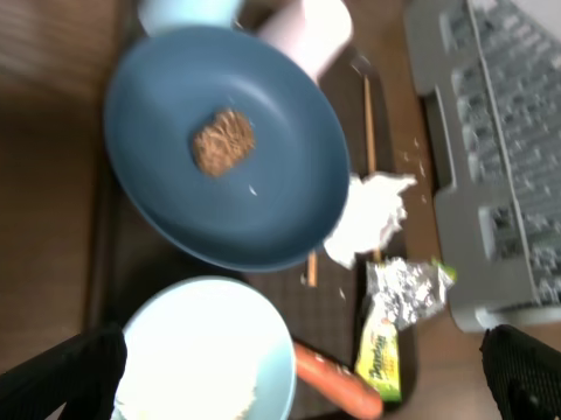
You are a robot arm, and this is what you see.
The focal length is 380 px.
Can you say whether the gripper must move left to come in line with the white tissue, which is not moving? Format: JSON

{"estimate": false}

Considering only up and down in the image, which one takes the gripper toward the small white cup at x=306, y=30? Format: JSON

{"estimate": "up"}

Relative to the white tissue at x=368, y=225, how far left/right, up/down and forward/back is the small white cup at x=306, y=30, using the camera's directions? [centimeters] Count right and up and forward as positive. Format: JSON

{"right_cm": -6.2, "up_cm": 17.0, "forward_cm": -5.9}

